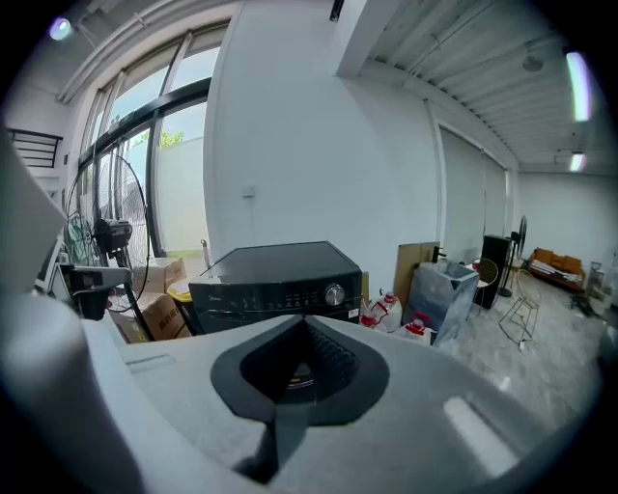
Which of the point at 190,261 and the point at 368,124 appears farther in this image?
the point at 190,261

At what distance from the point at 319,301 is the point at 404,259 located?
128.9 cm

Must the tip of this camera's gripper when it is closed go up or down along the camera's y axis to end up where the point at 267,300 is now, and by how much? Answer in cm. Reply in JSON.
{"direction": "down", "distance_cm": 11.9}

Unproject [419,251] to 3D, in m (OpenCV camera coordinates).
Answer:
(1.194, 0.080, 1.306)

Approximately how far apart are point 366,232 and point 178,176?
1.982 m

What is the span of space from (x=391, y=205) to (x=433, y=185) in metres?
0.641

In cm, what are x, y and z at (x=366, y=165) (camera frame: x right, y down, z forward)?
(50.9, -66.1, 109.1)

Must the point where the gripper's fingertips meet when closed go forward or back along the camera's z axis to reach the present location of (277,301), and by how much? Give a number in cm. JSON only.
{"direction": "forward", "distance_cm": 31.2}

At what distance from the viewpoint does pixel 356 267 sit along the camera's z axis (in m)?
0.467

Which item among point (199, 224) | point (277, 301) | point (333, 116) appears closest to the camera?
point (277, 301)

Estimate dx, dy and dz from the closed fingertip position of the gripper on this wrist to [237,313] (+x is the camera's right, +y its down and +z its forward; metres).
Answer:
(-0.215, 0.171, 0.312)

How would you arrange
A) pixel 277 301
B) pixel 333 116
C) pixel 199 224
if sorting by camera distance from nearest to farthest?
pixel 277 301
pixel 333 116
pixel 199 224

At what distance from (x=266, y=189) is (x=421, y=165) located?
1.521m

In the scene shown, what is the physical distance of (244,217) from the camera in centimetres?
108.0

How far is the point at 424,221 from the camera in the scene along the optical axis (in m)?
1.273

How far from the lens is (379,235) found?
123.6 centimetres

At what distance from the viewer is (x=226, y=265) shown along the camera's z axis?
1.854ft

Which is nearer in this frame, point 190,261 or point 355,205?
point 355,205

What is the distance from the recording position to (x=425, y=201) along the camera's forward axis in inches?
48.31

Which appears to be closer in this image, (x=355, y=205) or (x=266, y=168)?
(x=266, y=168)

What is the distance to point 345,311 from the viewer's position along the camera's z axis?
458 mm

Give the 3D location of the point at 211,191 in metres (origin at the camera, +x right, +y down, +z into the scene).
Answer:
(-0.736, -0.409, 0.990)

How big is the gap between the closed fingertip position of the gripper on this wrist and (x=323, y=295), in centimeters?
35.0

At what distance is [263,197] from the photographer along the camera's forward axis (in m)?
1.065

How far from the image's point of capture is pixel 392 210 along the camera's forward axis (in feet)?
3.945

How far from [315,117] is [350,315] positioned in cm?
137.6

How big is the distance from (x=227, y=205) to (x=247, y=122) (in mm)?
709
